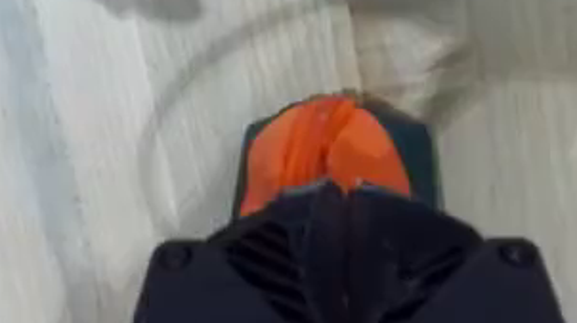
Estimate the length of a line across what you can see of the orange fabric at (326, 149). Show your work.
Real size ≈ 4.6 cm
Edge pixels: (246, 160), (390, 142)
Apparent size = √((390 - 246)² + (160 - 142)²) = 145 px
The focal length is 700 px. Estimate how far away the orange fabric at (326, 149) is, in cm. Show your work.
Depth = focal length × real size / apparent size = 700 × 4.6 / 145 = 22.2 cm
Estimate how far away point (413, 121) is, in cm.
28.6
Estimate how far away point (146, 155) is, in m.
0.31
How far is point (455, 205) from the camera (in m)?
0.29
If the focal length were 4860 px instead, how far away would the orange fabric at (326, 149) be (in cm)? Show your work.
Depth = focal length × real size / apparent size = 4860 × 4.6 / 145 = 154.2 cm
